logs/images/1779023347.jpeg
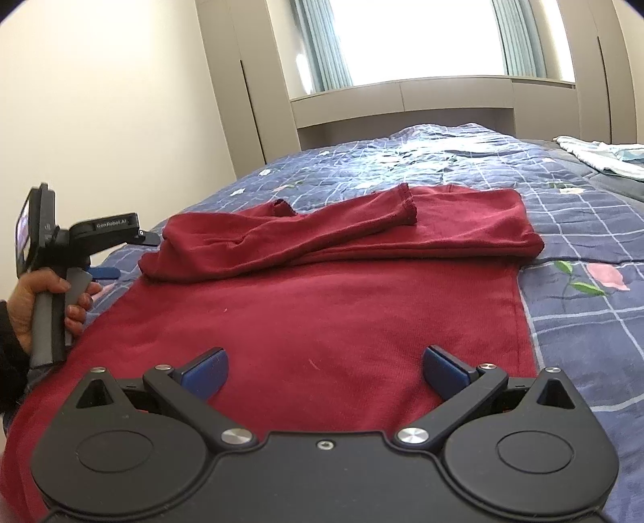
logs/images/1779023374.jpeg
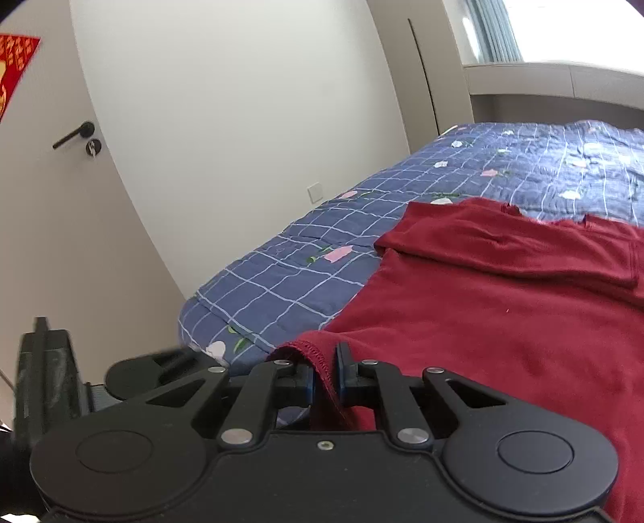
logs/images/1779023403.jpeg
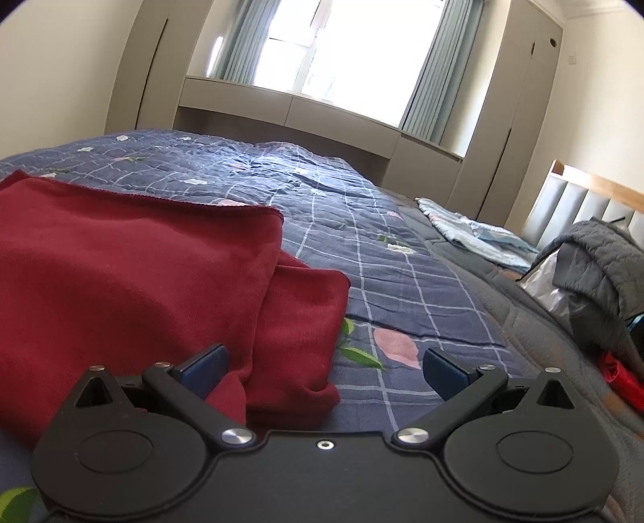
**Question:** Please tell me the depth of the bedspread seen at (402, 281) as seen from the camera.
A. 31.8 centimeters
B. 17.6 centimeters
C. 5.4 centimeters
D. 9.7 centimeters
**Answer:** A. 31.8 centimeters

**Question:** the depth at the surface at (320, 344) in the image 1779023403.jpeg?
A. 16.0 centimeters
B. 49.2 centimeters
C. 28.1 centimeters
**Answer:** A. 16.0 centimeters

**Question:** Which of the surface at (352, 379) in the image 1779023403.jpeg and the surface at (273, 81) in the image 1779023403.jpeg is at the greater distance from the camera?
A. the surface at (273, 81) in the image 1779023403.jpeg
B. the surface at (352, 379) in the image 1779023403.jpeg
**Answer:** A. the surface at (273, 81) in the image 1779023403.jpeg

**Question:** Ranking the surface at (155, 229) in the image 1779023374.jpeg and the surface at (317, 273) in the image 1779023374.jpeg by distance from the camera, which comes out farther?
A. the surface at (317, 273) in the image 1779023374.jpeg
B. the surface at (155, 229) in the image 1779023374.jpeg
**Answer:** B. the surface at (155, 229) in the image 1779023374.jpeg

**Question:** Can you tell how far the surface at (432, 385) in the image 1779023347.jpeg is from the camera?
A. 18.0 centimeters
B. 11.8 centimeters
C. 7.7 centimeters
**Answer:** B. 11.8 centimeters

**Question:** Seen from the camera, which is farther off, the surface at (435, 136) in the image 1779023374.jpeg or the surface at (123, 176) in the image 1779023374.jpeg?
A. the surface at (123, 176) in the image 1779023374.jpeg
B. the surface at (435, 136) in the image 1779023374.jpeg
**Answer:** B. the surface at (435, 136) in the image 1779023374.jpeg

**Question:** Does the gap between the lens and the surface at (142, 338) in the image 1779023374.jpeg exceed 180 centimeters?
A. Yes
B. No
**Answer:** B. No

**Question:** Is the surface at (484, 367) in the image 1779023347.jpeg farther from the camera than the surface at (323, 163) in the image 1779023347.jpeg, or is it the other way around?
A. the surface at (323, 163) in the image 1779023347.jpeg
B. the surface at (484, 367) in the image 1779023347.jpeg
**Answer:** A. the surface at (323, 163) in the image 1779023347.jpeg

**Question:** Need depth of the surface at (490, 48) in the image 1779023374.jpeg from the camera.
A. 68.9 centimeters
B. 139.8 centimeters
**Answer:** B. 139.8 centimeters

